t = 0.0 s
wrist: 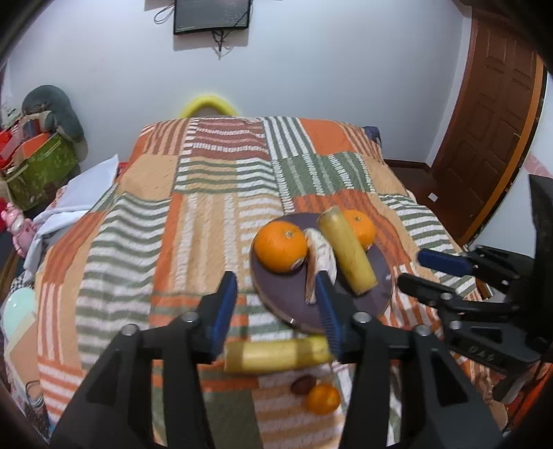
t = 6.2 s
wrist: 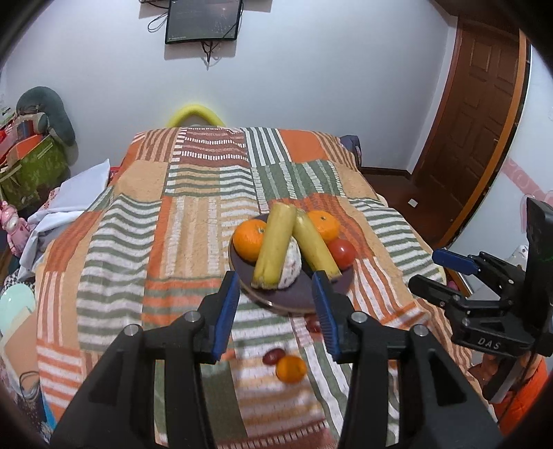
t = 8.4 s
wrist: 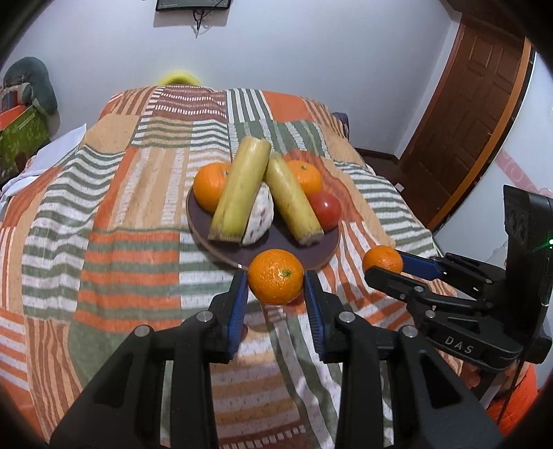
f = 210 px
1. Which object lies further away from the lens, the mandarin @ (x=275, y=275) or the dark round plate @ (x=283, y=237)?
dark round plate
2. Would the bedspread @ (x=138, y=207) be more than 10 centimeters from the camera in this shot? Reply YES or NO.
YES.
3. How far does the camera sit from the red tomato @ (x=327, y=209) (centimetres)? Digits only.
25.2
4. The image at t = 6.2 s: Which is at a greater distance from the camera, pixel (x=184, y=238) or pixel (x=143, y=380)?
pixel (x=184, y=238)
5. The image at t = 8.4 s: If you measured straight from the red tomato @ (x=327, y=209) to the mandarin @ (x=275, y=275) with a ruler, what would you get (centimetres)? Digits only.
15.9
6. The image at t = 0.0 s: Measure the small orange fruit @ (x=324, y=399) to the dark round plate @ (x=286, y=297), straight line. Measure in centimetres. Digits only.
12.3
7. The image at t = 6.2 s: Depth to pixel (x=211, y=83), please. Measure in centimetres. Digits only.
100.9
